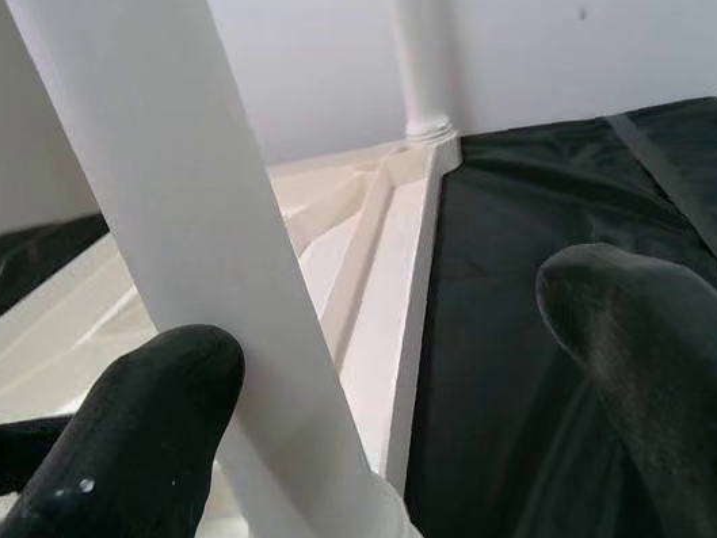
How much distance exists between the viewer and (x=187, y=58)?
0.088 metres

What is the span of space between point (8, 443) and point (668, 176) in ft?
1.509

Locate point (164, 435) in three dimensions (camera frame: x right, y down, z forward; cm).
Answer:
(-2.5, 2.1, 6.9)

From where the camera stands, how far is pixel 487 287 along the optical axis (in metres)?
0.362

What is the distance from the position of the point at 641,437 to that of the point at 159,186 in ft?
0.273

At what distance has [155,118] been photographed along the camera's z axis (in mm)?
87

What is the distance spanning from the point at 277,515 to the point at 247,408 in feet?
0.091

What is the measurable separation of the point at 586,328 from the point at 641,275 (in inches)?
0.53

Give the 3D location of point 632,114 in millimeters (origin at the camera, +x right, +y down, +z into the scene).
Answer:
(272, -154, 556)

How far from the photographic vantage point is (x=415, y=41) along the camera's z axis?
0.532 metres

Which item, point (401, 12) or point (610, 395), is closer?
point (610, 395)

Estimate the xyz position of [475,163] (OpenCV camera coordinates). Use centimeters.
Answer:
(11.7, -10.6, 55.7)

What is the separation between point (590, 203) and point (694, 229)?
0.269 ft

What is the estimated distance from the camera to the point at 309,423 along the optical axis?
0.357ft

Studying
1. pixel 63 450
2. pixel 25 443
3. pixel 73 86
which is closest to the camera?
pixel 63 450

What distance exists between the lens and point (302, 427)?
108 millimetres

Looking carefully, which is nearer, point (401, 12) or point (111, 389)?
point (111, 389)

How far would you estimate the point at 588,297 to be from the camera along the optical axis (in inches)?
3.48

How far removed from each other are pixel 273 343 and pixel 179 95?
0.047 m

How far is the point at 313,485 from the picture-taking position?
0.367 ft

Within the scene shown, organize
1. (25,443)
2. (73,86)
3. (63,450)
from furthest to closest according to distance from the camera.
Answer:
(25,443) > (73,86) > (63,450)

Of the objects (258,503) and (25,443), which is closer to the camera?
(258,503)

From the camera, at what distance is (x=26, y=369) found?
1.159ft
